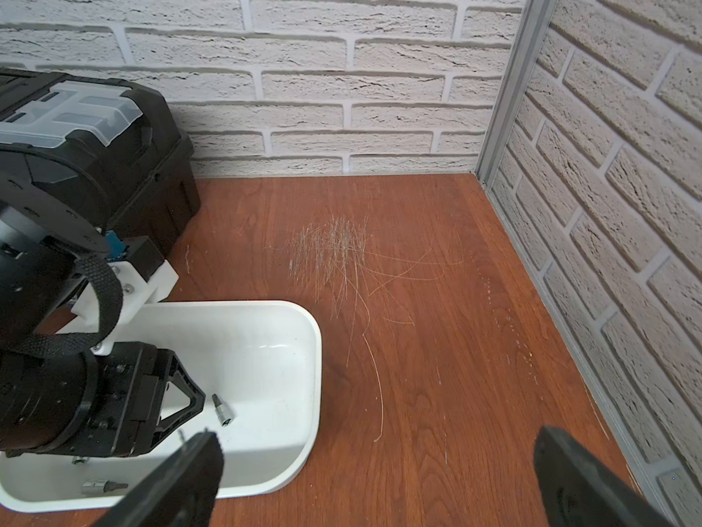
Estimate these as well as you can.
The sideways correction needed to align the end effector with the black toolbox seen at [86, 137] is 29.3 cm left.
Along the tool axis, the black toolbox sits beyond the tool tip by 28.0 cm.
In the gripper's frame, the black toolbox sits relative to its pointing line, up or down, at 4.2 cm up.
